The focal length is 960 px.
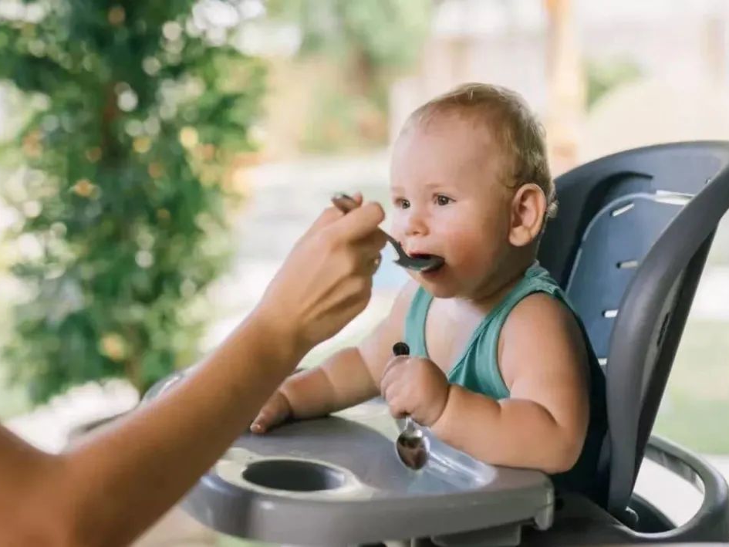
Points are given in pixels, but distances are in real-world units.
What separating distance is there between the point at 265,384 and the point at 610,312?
54 centimetres

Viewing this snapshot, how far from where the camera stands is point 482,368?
0.95m

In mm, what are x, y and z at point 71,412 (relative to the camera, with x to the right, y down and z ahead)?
(-895, 424, 2955)

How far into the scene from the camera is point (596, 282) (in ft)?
3.71

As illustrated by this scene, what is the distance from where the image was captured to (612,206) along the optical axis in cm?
113

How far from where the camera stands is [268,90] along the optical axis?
2.27 metres

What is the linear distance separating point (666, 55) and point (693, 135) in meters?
0.31

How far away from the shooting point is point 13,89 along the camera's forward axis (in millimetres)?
2116

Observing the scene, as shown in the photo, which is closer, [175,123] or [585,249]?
[585,249]

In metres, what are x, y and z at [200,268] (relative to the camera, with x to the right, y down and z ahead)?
(-0.37, -0.01, 2.18)

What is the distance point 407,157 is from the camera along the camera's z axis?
0.99m

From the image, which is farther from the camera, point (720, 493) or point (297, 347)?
point (720, 493)

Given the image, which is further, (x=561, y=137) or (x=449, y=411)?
(x=561, y=137)

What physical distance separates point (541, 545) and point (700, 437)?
192 cm

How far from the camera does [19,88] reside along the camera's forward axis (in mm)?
1995

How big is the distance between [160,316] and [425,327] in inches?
47.4

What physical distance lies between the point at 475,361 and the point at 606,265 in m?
0.25

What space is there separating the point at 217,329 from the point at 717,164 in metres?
2.16

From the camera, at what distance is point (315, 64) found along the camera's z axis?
10.9ft

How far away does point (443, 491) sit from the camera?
0.81 metres

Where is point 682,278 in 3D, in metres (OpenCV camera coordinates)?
(0.30, 0.01, 0.90)

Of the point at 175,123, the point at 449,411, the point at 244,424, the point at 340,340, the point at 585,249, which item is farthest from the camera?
the point at 340,340

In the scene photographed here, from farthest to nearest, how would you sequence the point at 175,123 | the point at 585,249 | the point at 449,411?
1. the point at 175,123
2. the point at 585,249
3. the point at 449,411
